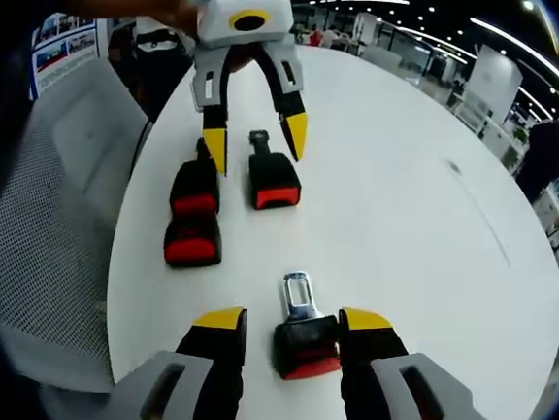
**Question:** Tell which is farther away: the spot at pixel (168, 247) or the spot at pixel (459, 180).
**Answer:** The spot at pixel (459, 180)

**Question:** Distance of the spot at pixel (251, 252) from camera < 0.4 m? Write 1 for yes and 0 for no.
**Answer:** 1

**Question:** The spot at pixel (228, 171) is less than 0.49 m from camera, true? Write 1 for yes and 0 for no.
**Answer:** 1

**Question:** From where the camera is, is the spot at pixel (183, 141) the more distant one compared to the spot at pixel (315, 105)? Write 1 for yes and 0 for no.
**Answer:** 0

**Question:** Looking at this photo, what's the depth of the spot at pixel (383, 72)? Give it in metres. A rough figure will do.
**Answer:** ~0.91 m

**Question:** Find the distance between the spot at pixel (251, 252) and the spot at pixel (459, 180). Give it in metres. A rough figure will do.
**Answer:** ~0.45 m

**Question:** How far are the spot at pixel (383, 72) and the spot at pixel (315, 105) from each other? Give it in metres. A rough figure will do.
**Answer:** ~0.93 m

